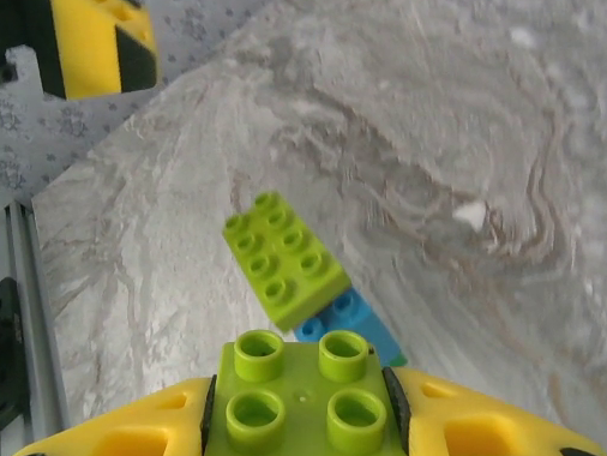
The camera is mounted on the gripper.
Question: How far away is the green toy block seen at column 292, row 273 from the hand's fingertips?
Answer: 8.1 centimeters.

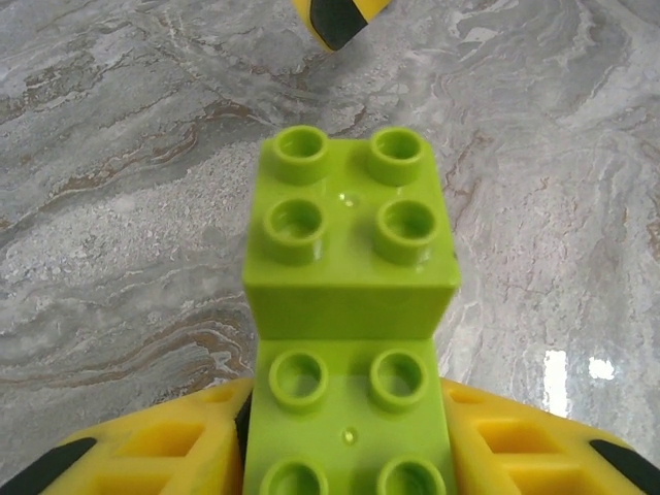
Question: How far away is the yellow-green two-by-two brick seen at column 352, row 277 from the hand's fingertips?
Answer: 4.6 centimeters.

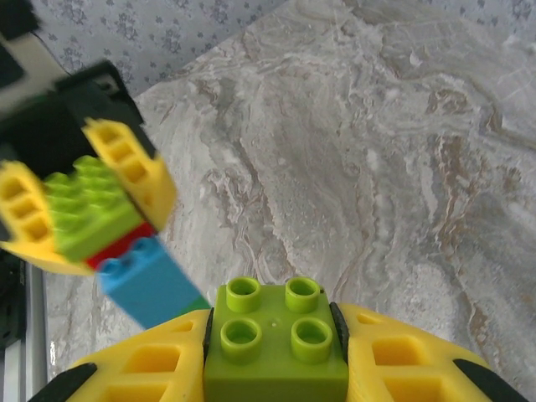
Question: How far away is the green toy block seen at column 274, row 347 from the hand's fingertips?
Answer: 1.9 centimeters.

